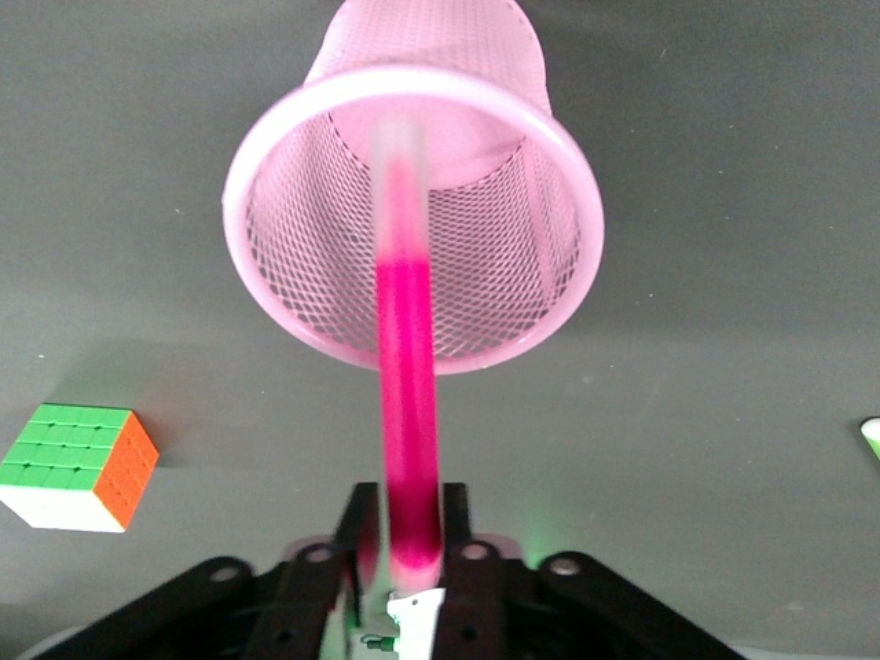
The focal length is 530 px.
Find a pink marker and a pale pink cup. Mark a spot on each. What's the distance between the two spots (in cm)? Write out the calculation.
Pink marker: at (409, 385), depth ≈ 13.0 cm
Pale pink cup: at (290, 261), depth ≈ 15.0 cm
Difference across the image ≈ 4.8 cm
Depth difference = 15.0 - 13.0 = 2.0 cm
Total distance = √(difference across the image² + depth difference²) = √(4.8² + 2.0²) = 5.2 cm
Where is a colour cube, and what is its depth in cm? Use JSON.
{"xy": [80, 464], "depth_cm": 32.3}
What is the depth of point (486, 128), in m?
0.197
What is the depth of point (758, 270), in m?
0.249
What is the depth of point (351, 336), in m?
0.156
